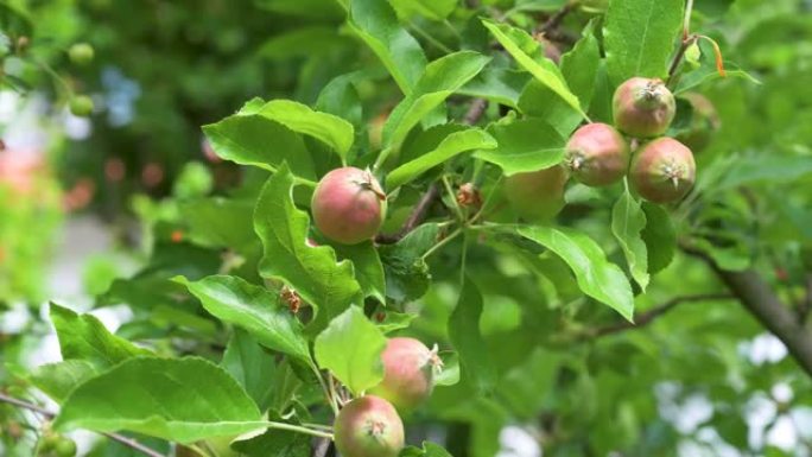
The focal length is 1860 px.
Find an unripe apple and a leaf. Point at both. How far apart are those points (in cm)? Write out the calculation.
Unripe apple: at (348, 205), depth ~ 75.2 cm
Leaf: at (163, 400), depth ~ 69.6 cm
Offset in the image plane ~ 10.0 cm
Depth offset = 75.2 - 69.6 = 5.6 cm
Straight-line distance = sqrt(offset in the image plane**2 + depth offset**2) = sqrt(10.0**2 + 5.6**2) = 11.5 cm
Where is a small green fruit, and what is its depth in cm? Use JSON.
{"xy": [664, 171], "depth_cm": 76.2}
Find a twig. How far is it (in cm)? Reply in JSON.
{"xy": [653, 313], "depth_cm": 110.0}
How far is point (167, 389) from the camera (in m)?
0.70
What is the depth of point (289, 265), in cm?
75.8
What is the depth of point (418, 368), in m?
0.73
